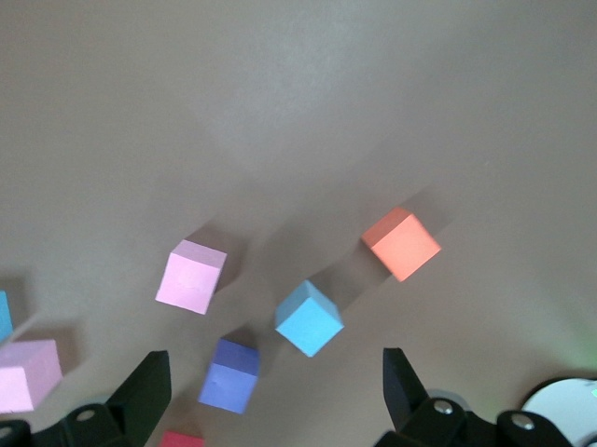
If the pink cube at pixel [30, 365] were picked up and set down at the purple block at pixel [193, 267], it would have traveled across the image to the right.
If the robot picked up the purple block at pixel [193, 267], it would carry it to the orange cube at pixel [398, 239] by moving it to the right in the frame.
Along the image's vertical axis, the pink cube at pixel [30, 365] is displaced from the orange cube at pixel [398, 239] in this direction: down.
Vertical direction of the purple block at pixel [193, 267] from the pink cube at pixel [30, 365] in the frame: up
